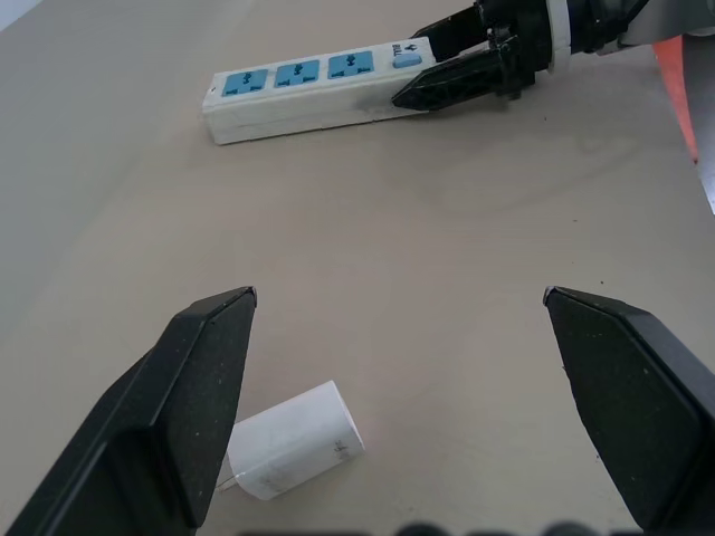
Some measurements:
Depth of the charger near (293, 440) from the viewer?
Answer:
15.8 cm or so.
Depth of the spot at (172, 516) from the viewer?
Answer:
6.5 cm or so.
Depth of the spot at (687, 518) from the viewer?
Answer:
6.2 cm or so.
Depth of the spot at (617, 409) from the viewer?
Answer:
7.5 cm or so.
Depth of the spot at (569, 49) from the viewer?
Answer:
27.1 cm or so.
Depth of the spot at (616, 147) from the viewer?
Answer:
28.0 cm or so.
